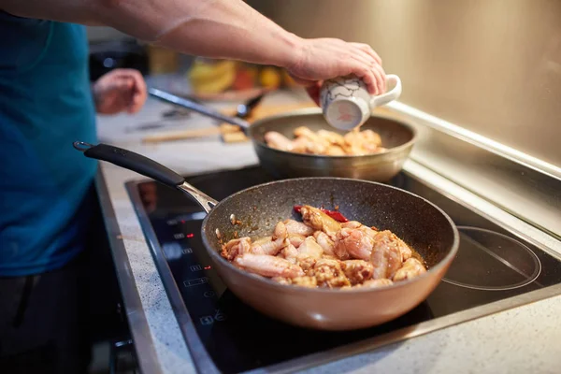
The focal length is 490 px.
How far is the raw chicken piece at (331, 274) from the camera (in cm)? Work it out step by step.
Edge pixels: (313, 275), (345, 275)
Physical span ~ 4.2 cm
Span in pixels = 345 - 313 = 32 px
Depth = focal length * physical span / span in pixels = 490 * 4.2 / 32 = 64.3 cm
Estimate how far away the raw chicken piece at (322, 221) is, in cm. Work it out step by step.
Edge pixels: (299, 207), (337, 232)
Physical span ~ 8.0 cm
Span in pixels = sqrt((337 - 299)**2 + (232 - 207)**2) = 45 px
Depth = focal length * physical span / span in pixels = 490 * 8.0 / 45 = 87.1 cm
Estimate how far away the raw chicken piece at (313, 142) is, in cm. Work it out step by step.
Edge pixels: (292, 142), (329, 142)
Physical span ~ 8.8 cm
Span in pixels = 329 - 292 = 37 px
Depth = focal length * physical span / span in pixels = 490 * 8.8 / 37 = 116.5 cm
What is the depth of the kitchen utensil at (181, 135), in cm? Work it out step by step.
Edge pixels: (141, 140), (221, 131)
Physical span ~ 25.0 cm
Span in pixels = sqrt((221 - 141)**2 + (140 - 131)**2) = 81 px
Depth = focal length * physical span / span in pixels = 490 * 25.0 / 81 = 151.2 cm
